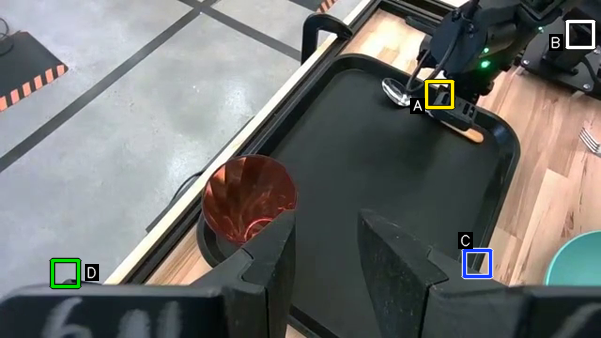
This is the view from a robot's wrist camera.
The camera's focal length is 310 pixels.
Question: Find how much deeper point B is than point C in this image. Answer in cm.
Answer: 11.9 centimeters

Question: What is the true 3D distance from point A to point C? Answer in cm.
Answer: 23.4 centimeters

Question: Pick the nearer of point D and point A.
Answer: Point A

